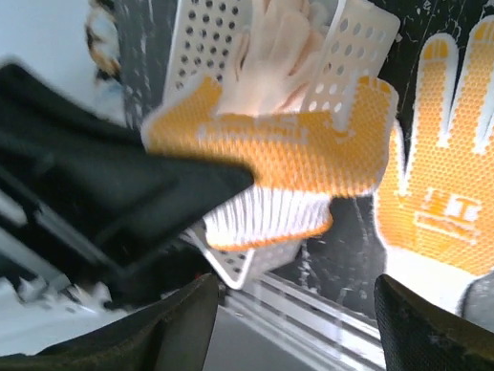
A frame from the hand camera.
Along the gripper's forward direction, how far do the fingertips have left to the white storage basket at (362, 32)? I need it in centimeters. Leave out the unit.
20.2
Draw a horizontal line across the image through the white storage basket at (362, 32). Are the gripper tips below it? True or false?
True
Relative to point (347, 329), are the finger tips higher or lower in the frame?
Higher
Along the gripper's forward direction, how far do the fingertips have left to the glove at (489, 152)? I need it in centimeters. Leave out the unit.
13.3
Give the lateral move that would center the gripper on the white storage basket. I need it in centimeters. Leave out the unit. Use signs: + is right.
4.5
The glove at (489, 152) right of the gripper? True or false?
True
